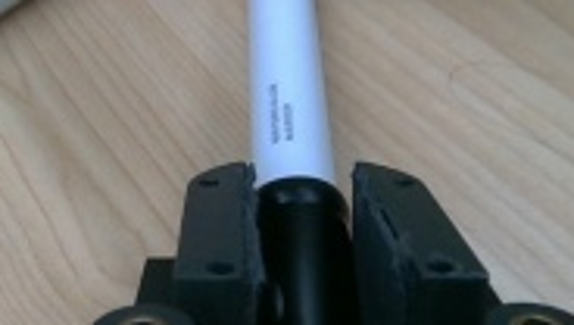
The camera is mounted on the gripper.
In terms of distance to the camera, between the spot at (226, 182) and the spot at (101, 282) the larger belongs to the spot at (101, 282).
The nearer to the camera, of the black-capped marker at (291, 79) and the spot at (141, 107), is the black-capped marker at (291, 79).
Out of the spot at (316, 164) and the spot at (226, 142), closest to the camera is the spot at (316, 164).
